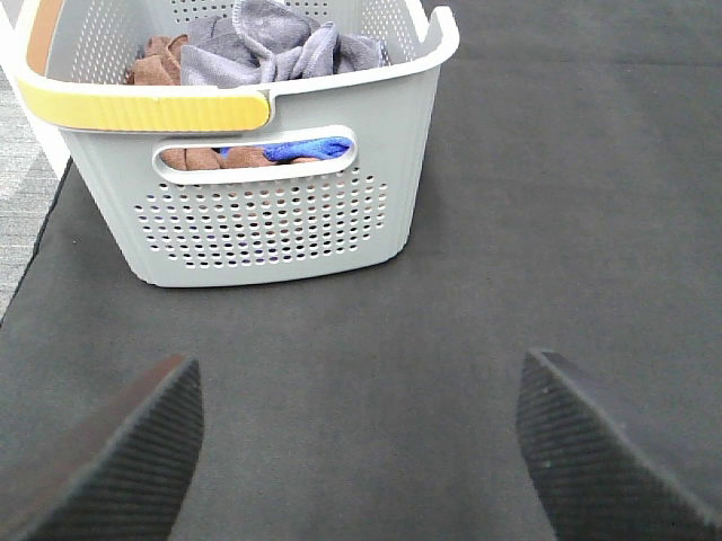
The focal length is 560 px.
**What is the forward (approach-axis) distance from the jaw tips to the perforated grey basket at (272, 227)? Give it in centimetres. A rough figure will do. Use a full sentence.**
To be level with the perforated grey basket at (272, 227), the gripper must still advance 27 cm.

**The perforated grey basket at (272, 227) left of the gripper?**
yes

